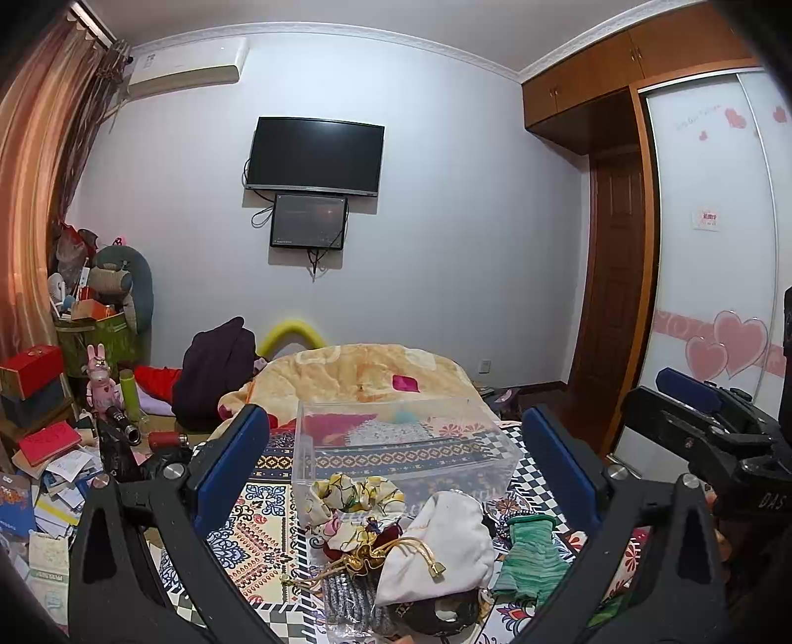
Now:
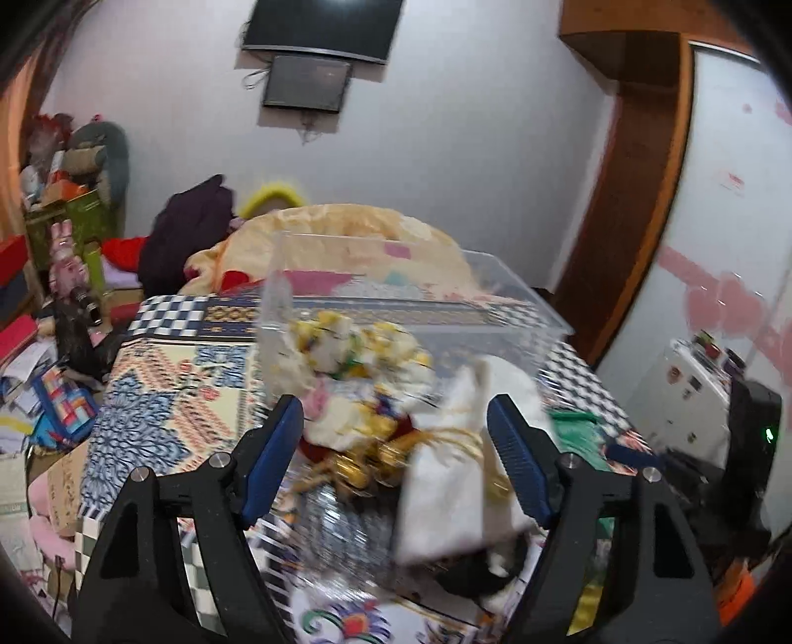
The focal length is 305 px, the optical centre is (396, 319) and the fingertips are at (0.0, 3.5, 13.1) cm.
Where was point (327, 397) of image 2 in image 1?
[339, 523]
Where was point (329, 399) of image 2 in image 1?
[341, 523]
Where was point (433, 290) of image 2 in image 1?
[433, 423]
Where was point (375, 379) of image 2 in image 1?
[370, 511]
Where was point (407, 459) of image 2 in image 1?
[386, 554]
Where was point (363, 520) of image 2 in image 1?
[364, 591]
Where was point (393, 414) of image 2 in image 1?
[377, 531]
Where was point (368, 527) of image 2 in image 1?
[367, 595]
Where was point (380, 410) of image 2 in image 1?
[369, 529]
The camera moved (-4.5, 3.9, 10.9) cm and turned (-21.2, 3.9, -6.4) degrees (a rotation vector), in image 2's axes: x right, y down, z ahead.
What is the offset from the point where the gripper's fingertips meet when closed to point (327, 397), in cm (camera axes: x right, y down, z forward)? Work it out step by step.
Match in image 1: (339, 523)
Lens distortion: too large to triangulate
Depth ≈ 15.6 cm
Right of the camera ≈ -3.7 cm
Down from the camera ≈ 4.1 cm
From the fingertips = (right, down, depth) − fingertips = (-3.7, 4.1, 15.6) − (0.0, 3.5, 13.1) = (-3.7, 0.6, 2.5) cm
Between the fingers? no
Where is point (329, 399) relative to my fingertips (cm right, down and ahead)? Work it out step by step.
Match in image 1: (341, 523)
Lens distortion: too large to triangulate
Depth ≈ 15.5 cm
Right of the camera ≈ -3.5 cm
Down from the camera ≈ 4.2 cm
From the fingertips = (right, down, depth) − fingertips = (-3.5, 4.2, 15.5) − (0.0, 3.5, 13.1) = (-3.5, 0.7, 2.4) cm
Between the fingers? no
